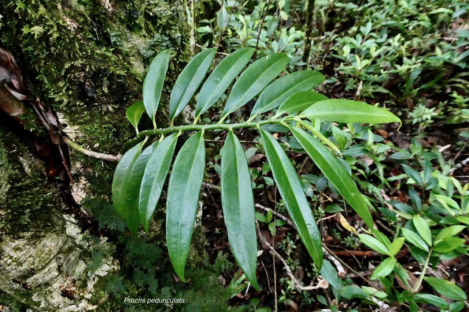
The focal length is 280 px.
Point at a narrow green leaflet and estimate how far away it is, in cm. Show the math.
Pixel: (239, 207)
Edge pixels: (229, 132), (256, 288)
Size in the image = √((256 − 229)² + (288 − 132)²) = 158 px
Actual size ≈ 10.1 cm
Distance from the camera = focal length × actual size ÷ size in the image = 280 × 10.1 ÷ 158 = 17.9 cm
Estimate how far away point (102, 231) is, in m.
0.27
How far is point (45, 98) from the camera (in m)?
0.23
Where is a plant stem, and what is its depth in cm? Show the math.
Pixel: (199, 128)
Edge pixels: (124, 143), (292, 117)
Size in the image = √((292 − 124)² + (143 − 117)²) = 170 px
Actual size ≈ 13.0 cm
Distance from the camera = focal length × actual size ÷ size in the image = 280 × 13.0 ÷ 170 = 21.4 cm
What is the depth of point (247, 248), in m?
0.17
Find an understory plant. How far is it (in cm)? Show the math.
Pixel: (234, 169)
Edge pixels: (114, 181), (391, 113)
Size in the image = √((391 − 114)² + (181 − 113)²) = 285 px
Actual size ≈ 19.9 cm
Distance from the camera = focal length × actual size ÷ size in the image = 280 × 19.9 ÷ 285 = 19.6 cm
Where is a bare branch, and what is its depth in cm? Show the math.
Pixel: (91, 151)
Edge pixels: (63, 141), (118, 161)
Size in the image = √((118 − 63)² + (161 − 141)²) = 59 px
Actual size ≈ 5.0 cm
Distance from the camera = focal length × actual size ÷ size in the image = 280 × 5.0 ÷ 59 = 23.7 cm
